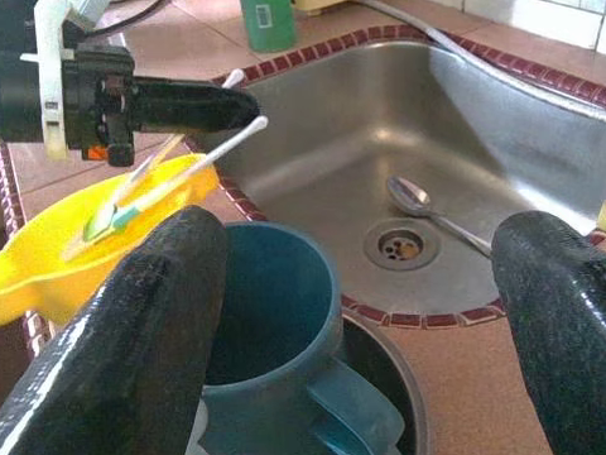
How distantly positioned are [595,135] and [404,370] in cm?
34.2

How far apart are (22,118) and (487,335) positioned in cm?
27.0

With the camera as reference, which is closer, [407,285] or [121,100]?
[121,100]

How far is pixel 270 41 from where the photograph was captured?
1.984ft

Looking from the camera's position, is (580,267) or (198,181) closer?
(580,267)

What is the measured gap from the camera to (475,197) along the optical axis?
1.932 ft

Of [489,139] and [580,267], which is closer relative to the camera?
[580,267]

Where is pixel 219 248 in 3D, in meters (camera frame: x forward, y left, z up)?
(0.098, 0.016, -0.004)

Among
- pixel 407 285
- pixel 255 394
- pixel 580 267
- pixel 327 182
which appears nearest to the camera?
pixel 580 267

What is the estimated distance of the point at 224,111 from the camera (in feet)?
1.059

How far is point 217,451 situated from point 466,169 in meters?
0.514

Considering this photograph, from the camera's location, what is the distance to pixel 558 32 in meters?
0.534

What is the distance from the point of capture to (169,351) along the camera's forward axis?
0.071 meters

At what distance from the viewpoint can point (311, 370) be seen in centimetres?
16.3

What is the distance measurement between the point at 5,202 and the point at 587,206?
0.535m

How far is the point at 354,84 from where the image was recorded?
64.4 cm

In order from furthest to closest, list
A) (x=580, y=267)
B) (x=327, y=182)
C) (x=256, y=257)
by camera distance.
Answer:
(x=327, y=182) > (x=256, y=257) > (x=580, y=267)

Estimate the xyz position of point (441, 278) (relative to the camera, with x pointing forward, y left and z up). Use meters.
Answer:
(0.514, -0.141, -0.052)

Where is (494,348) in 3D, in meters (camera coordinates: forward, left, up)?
(0.262, -0.100, -0.063)

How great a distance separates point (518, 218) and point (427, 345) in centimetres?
18.8

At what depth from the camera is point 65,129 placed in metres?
0.270

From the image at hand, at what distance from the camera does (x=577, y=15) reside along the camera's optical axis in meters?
0.509
